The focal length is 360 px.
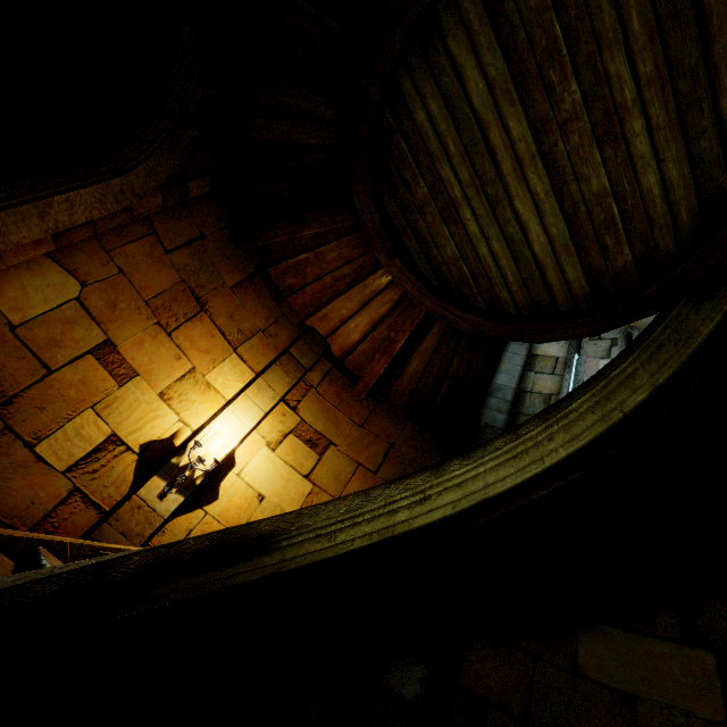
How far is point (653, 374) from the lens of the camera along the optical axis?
122 inches

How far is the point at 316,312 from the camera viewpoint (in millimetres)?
6453

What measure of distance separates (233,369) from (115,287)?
6.09ft

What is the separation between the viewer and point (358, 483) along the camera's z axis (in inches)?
225

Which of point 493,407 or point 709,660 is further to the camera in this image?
point 493,407

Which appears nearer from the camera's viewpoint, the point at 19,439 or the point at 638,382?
the point at 638,382

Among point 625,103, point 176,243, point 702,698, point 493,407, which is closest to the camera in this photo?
point 625,103

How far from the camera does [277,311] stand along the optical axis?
6422 millimetres

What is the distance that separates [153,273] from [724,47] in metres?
5.86

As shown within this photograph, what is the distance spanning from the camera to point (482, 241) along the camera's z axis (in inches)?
160

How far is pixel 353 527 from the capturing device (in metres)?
2.79

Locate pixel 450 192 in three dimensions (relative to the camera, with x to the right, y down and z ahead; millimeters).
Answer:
(937, -1843, 3918)

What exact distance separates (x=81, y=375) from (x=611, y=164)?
19.1 ft

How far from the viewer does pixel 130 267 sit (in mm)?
4594

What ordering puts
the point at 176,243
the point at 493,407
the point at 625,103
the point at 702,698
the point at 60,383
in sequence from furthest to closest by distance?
the point at 493,407 > the point at 176,243 > the point at 60,383 > the point at 702,698 > the point at 625,103

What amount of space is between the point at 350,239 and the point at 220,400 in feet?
9.87

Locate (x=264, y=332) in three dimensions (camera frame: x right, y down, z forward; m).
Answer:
(-1.68, -0.53, 6.14)

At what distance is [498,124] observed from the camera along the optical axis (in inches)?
132

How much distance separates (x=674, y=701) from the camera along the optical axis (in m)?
3.28

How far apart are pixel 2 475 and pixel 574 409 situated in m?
5.52

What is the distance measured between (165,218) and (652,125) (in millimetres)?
5358

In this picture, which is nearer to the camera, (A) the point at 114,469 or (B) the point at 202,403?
(A) the point at 114,469

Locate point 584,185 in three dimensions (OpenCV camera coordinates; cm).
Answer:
(202, -163, 333)
